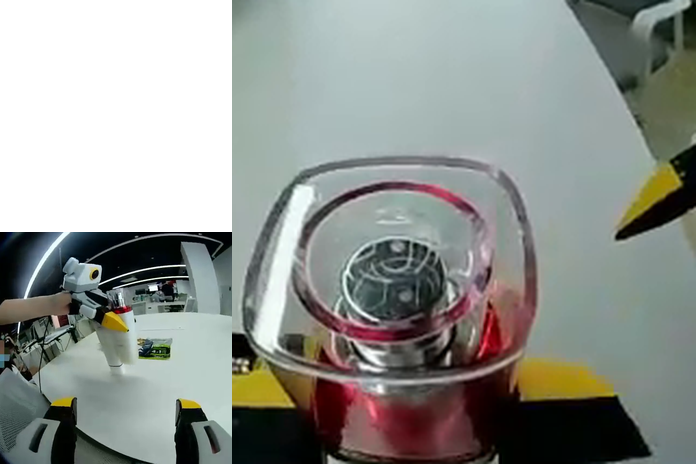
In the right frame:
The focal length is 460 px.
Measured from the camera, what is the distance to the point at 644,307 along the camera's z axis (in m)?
0.29

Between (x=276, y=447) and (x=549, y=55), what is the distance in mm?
493

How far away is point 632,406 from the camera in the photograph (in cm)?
25.1

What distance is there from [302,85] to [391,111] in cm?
11.7

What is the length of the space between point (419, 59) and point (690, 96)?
1.62 m

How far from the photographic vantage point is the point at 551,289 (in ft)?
1.00

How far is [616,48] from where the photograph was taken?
3.690ft

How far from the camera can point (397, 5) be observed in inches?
22.79

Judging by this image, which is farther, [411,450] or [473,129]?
[473,129]

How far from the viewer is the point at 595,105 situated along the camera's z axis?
42.6 cm

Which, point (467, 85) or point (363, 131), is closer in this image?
point (363, 131)

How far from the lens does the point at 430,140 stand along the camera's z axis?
397 millimetres

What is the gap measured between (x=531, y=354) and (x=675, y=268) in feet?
0.41

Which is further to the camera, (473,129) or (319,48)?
(319,48)

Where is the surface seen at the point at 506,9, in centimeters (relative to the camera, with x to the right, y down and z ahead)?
(6.4, -29.3, 56.2)

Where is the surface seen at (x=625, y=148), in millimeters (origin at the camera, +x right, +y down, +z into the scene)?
(146, -69, 387)

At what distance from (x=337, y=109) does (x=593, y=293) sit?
0.30 metres

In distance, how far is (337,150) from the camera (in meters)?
0.39

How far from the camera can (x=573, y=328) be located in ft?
0.94

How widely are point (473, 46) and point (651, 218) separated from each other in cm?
34.7

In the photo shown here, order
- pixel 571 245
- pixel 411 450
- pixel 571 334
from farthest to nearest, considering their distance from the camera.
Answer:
pixel 571 245 > pixel 571 334 > pixel 411 450

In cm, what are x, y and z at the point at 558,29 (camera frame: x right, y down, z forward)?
(12.5, -24.7, 52.6)

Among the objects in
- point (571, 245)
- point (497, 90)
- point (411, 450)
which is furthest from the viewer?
point (497, 90)
